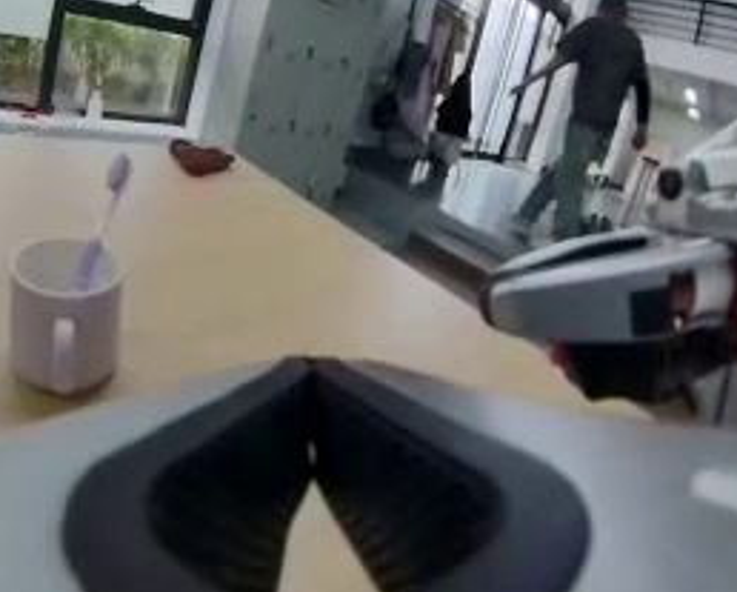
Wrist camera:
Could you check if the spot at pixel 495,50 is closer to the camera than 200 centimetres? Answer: no
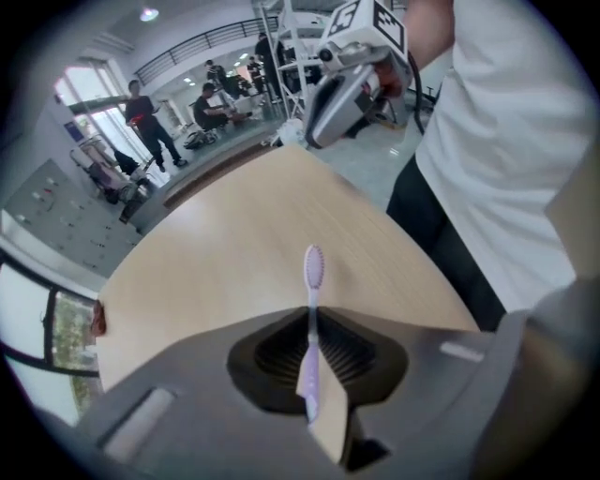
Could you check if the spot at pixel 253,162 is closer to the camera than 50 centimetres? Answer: yes
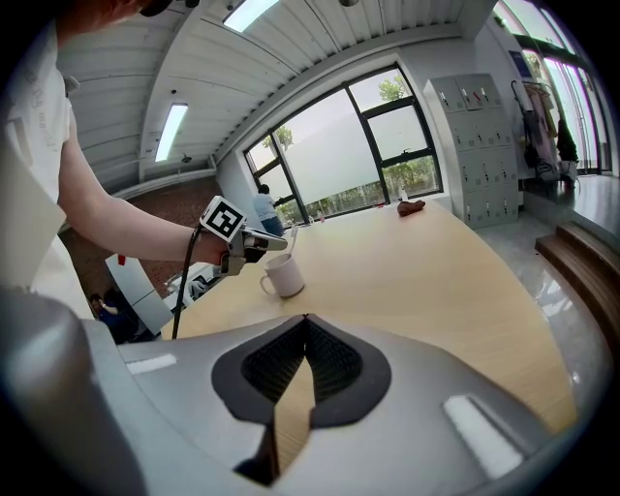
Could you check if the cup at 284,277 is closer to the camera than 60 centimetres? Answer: yes
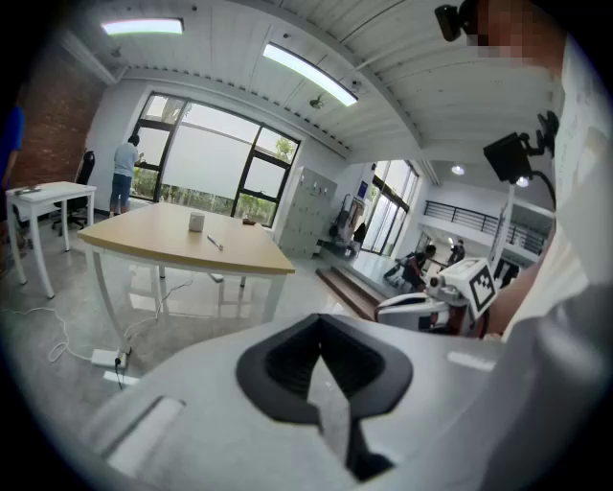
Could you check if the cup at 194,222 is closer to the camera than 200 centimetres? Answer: yes
